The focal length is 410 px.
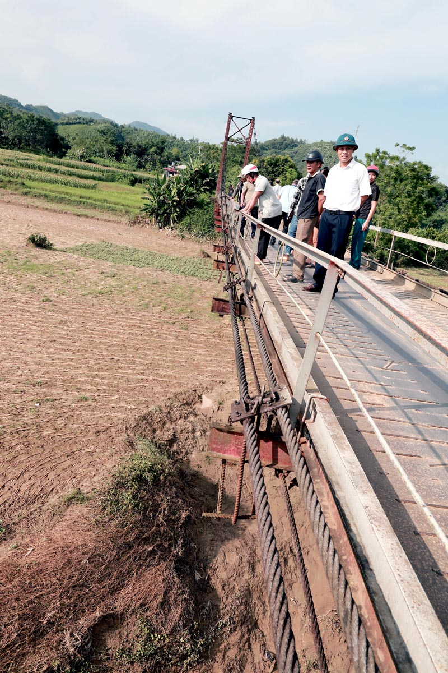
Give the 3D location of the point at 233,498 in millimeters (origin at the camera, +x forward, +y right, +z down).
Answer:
(4637, 104, 1827)

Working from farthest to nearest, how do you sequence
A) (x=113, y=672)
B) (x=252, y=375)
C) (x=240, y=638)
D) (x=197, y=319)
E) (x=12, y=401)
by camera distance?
(x=197, y=319)
(x=252, y=375)
(x=12, y=401)
(x=240, y=638)
(x=113, y=672)

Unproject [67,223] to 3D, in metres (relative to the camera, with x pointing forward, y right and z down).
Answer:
(19.11, -7.29, -5.26)

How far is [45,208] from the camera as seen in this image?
2161 centimetres

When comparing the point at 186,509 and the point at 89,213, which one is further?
the point at 89,213

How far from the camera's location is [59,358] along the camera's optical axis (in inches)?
251

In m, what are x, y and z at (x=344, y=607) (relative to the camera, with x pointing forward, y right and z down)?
(1.36, 0.40, 0.90)

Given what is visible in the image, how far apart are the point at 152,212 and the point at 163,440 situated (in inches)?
730

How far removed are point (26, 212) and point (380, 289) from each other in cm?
2184

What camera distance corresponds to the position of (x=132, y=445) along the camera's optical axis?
4.79 m

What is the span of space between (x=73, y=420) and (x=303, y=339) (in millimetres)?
3053

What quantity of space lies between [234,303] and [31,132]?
67260 millimetres

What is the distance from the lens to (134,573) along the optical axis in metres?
3.35

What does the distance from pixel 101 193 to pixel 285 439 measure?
99.4ft

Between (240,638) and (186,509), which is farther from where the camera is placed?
(186,509)

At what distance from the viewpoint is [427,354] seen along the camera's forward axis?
4.03 meters

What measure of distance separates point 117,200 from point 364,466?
2744cm

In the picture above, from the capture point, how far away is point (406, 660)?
48.4 inches

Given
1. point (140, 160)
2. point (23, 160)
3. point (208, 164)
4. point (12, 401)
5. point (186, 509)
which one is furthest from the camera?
point (140, 160)

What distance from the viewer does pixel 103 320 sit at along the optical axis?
322 inches

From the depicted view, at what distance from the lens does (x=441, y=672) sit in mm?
1077

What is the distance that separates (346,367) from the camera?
332 centimetres

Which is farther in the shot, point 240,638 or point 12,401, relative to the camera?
point 12,401
